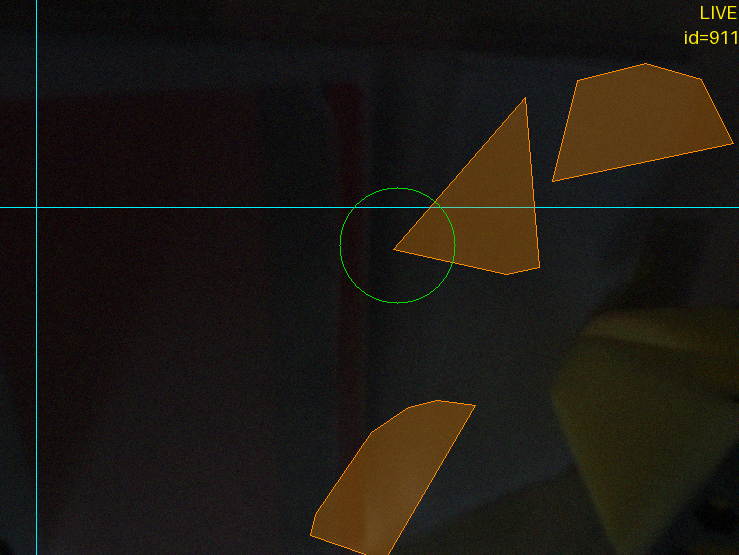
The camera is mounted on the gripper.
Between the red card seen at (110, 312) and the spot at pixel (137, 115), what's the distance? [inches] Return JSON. {"answer_in": 1.0}
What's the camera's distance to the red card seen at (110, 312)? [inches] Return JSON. {"answer_in": 3.4}
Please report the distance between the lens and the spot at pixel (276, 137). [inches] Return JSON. {"answer_in": 3.7}
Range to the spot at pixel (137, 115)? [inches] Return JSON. {"answer_in": 3.3}
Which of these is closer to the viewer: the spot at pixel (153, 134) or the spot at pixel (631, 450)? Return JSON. {"answer": "spot at pixel (153, 134)"}
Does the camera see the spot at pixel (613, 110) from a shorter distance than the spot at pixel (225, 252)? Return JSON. {"answer": false}
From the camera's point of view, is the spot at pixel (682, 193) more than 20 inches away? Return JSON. {"answer": false}
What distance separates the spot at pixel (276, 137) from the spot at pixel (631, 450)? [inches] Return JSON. {"answer_in": 3.2}
